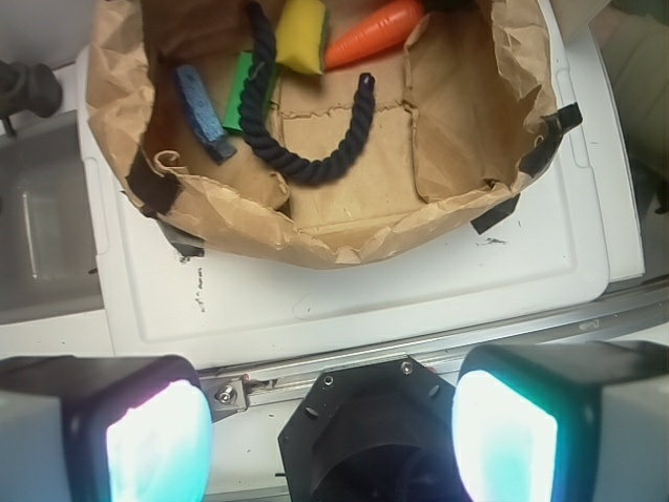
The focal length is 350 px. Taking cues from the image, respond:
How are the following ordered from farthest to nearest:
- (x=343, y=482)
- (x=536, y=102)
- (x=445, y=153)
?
1. (x=445, y=153)
2. (x=343, y=482)
3. (x=536, y=102)

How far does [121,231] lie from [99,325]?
0.293 feet

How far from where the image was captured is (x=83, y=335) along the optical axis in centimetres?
29.6

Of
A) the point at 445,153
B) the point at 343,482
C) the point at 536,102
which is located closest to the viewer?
the point at 536,102

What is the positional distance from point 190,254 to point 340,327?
13.7 centimetres

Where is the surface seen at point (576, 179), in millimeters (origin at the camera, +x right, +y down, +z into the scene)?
(195, -58, 275)

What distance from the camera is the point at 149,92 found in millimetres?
178

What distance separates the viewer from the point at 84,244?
0.975 feet

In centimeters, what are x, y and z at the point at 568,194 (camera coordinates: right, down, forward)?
(18.8, -4.5, 27.5)

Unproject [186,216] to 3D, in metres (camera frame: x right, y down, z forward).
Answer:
(-0.073, -0.017, 0.167)

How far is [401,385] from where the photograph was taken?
269 mm

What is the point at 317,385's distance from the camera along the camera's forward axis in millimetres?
274

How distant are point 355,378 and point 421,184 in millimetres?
160

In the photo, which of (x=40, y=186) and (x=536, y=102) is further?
(x=40, y=186)

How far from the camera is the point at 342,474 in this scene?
20.6cm

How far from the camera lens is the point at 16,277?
0.305 meters

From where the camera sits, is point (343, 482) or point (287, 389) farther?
point (287, 389)

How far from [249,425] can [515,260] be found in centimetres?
26.1

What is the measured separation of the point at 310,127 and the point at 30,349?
1.111ft

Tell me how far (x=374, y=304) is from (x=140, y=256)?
201 millimetres

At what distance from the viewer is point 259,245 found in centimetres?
15.8

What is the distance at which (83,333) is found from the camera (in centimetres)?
29.6

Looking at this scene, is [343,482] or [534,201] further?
[534,201]
